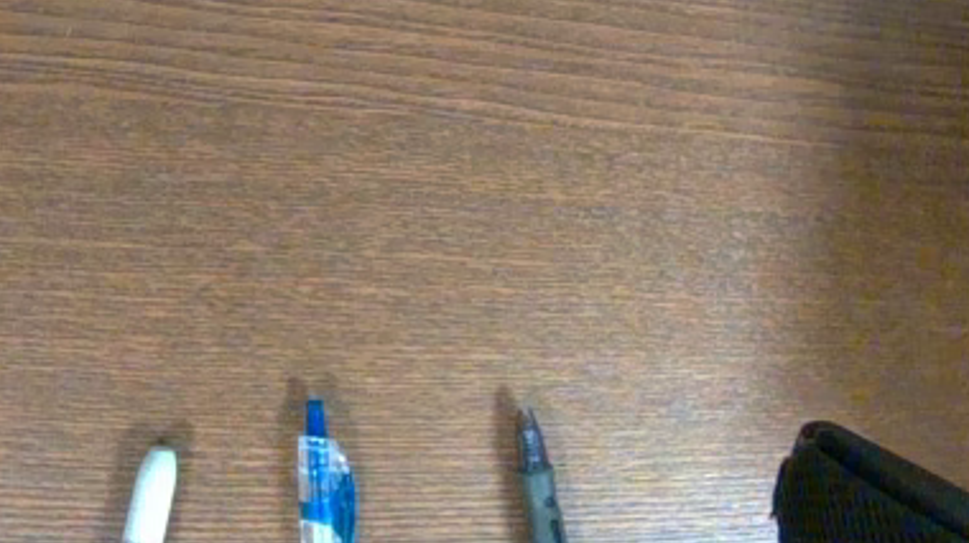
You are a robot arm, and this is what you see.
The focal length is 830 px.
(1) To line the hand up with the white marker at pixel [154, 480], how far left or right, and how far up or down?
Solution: Left 6.6 cm, down 10.5 cm.
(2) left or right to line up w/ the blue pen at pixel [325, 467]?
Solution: Left.
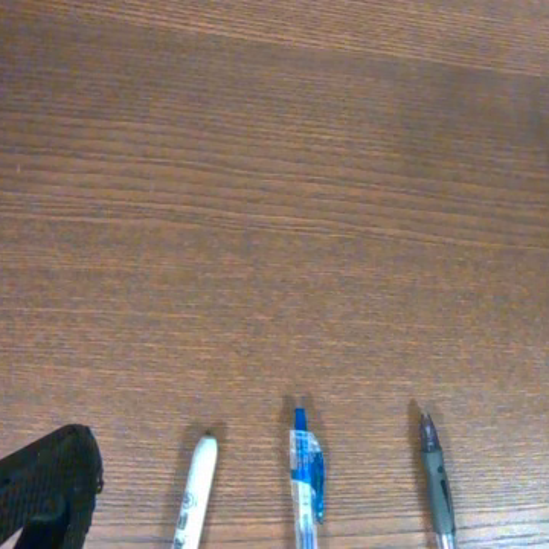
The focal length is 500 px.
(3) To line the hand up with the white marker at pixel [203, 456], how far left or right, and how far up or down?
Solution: Left 6.6 cm, down 10.6 cm.
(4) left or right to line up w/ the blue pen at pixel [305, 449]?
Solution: Left.
